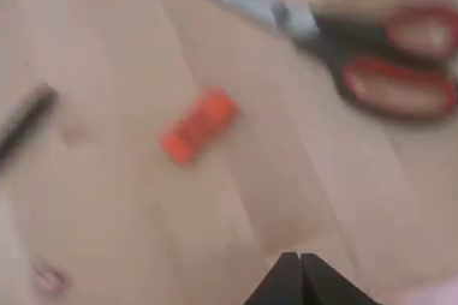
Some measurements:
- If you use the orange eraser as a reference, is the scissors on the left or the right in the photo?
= right
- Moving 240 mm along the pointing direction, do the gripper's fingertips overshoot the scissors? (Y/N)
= Y
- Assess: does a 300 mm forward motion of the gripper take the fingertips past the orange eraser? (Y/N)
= Y
